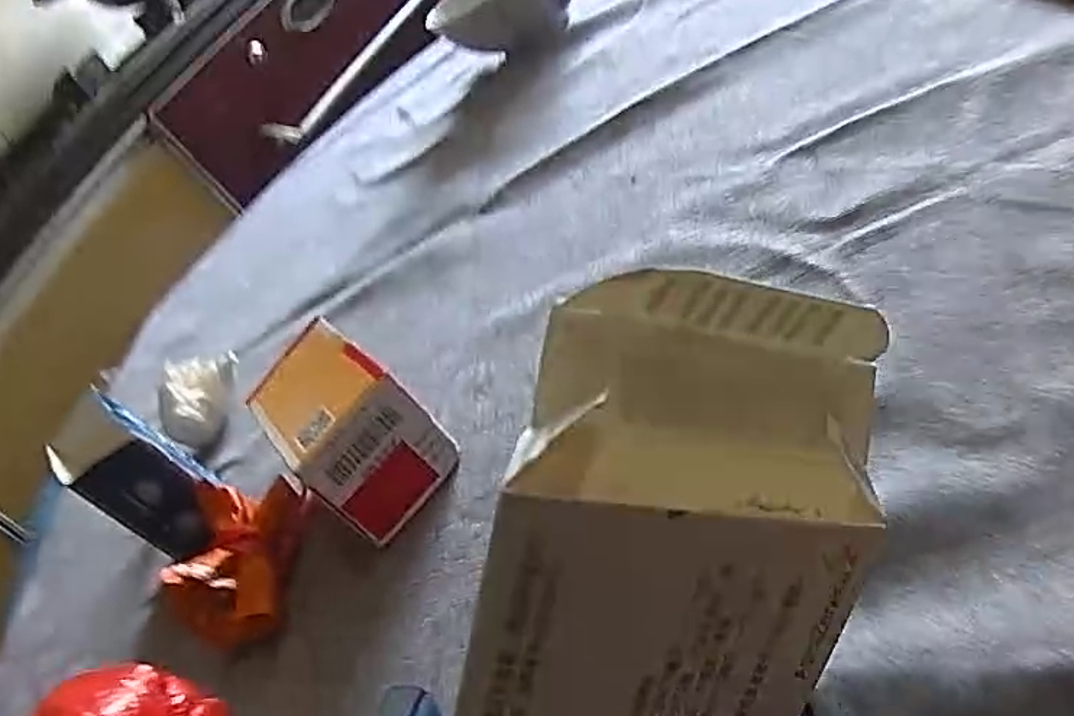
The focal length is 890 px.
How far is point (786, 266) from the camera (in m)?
0.280
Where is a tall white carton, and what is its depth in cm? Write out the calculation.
Location: (660, 668)
Edges: (476, 601), (823, 676)
Span in the image = √((823 − 476)² + (676 − 601)²) = 355 px
Physical span ≈ 4.2 cm
Depth = focal length × physical span ÷ span in the image = 890 × 4.2 ÷ 355 = 10.5 cm
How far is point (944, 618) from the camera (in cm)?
17.9
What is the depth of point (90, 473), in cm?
31.9
